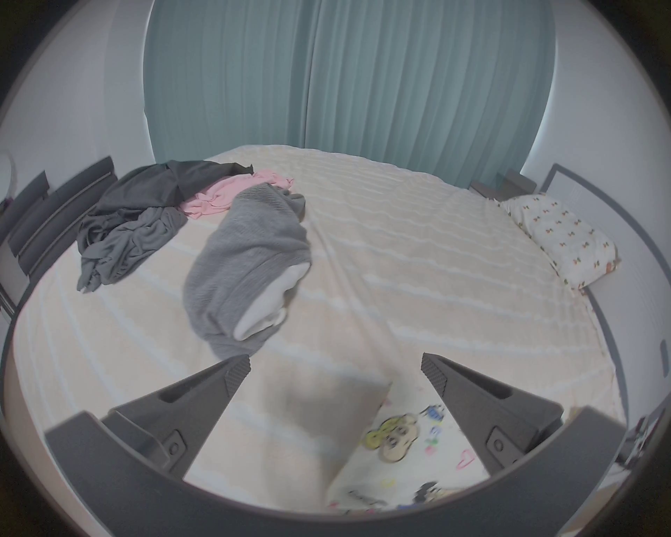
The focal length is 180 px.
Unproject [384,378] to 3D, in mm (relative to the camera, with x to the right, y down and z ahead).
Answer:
(51, 111, 162)

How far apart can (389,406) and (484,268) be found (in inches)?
14.48

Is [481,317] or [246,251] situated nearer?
[246,251]

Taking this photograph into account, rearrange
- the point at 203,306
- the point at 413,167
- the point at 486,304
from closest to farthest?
the point at 203,306
the point at 486,304
the point at 413,167

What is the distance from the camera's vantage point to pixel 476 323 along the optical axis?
9.05 inches

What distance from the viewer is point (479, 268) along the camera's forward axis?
33.2cm

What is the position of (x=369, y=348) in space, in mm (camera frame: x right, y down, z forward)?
(38, 85, 182)

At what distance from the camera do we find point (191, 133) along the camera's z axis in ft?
3.52

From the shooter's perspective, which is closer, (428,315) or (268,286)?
(268,286)

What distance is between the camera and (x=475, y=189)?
110.9 cm

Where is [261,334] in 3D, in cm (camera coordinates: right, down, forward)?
(-7.8, 7.0, 17.9)

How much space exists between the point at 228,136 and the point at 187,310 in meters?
1.60

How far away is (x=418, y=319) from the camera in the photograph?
0.23m

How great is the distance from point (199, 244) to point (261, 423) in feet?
0.96

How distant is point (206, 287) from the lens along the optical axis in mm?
150

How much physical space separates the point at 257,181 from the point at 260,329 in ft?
1.10

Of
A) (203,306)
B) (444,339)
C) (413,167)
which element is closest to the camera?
(203,306)

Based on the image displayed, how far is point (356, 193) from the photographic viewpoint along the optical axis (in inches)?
19.85

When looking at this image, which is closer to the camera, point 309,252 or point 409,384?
point 409,384

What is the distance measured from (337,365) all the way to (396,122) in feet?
4.51

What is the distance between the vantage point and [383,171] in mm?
750

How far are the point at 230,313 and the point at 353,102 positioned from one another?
1353 mm

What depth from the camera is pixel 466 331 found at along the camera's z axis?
21.8 cm
